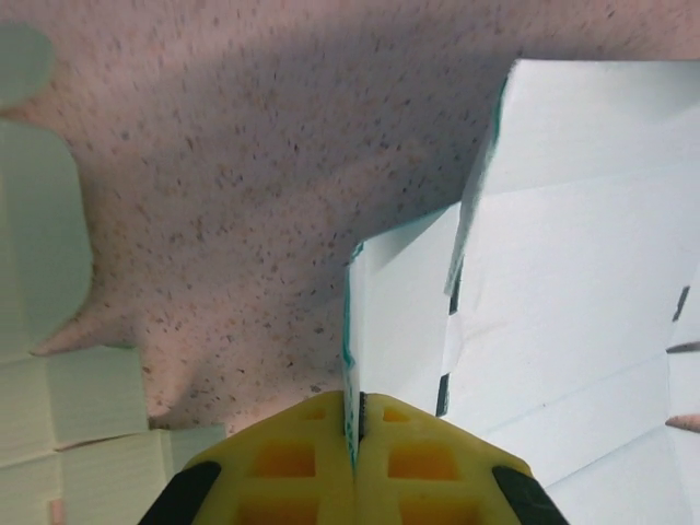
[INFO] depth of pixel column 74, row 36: 192 millimeters
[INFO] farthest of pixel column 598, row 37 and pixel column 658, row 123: pixel column 598, row 37
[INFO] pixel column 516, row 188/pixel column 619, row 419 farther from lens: pixel column 619, row 419
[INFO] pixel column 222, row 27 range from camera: 207 millimeters
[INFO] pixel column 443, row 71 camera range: 230 millimeters
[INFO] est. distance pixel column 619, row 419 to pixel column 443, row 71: 201 millimeters
